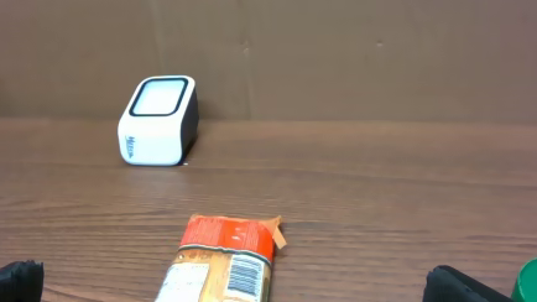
Q: How far from the camera would you say the barcode at pixel column 244, row 286 is? In meters, please.
A: The camera is separated from the barcode at pixel column 244, row 286 by 0.299 m.
Q: Would you mind estimating how wide the barcode at pixel column 244, row 286 is? In meters, please.
A: The physical width of the barcode at pixel column 244, row 286 comes out to 0.025 m.
